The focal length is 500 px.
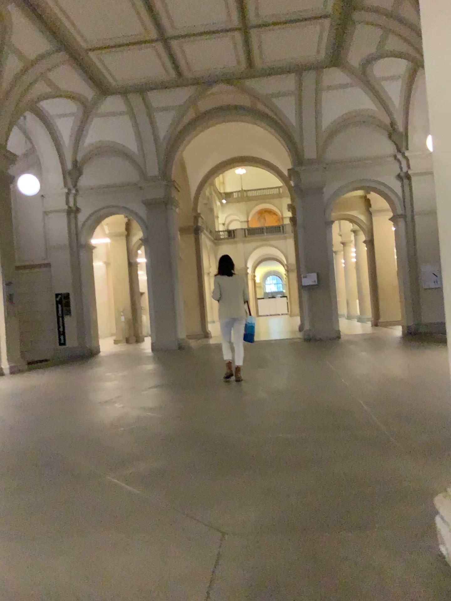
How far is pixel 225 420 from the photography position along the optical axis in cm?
434

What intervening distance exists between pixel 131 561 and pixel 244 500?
0.71 m

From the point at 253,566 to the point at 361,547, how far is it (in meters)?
0.44

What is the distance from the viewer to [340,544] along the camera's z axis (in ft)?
6.54

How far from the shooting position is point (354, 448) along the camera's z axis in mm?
3260

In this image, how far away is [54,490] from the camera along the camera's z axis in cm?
288

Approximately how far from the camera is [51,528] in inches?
93.3

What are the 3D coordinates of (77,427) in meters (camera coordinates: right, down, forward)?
(-1.33, 1.14, 4.44)

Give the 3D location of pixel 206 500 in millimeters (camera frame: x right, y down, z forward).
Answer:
(-101, 1037, 2568)

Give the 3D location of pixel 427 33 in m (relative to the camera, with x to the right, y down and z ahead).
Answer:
(0.72, -0.95, 1.79)

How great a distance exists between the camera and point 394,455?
3.05m

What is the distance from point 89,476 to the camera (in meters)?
3.08

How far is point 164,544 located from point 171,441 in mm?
1665

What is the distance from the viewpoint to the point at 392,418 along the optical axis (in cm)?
399

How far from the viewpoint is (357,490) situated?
2531 millimetres
